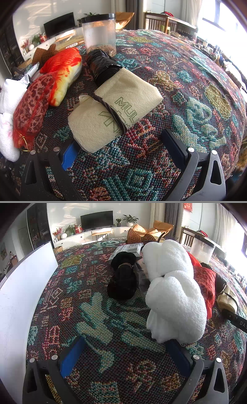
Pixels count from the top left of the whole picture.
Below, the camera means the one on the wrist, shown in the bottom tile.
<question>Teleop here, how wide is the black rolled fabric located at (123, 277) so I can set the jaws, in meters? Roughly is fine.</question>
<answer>About 0.04 meters.</answer>
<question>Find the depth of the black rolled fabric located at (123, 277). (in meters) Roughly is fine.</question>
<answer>It's 0.13 meters away.</answer>
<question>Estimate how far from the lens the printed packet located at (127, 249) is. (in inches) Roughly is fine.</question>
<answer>8 inches.</answer>
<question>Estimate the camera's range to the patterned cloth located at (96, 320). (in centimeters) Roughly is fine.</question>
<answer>The depth is 13 centimeters.</answer>
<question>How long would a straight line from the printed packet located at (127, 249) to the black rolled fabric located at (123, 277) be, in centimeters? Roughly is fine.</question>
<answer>14 centimeters or so.</answer>
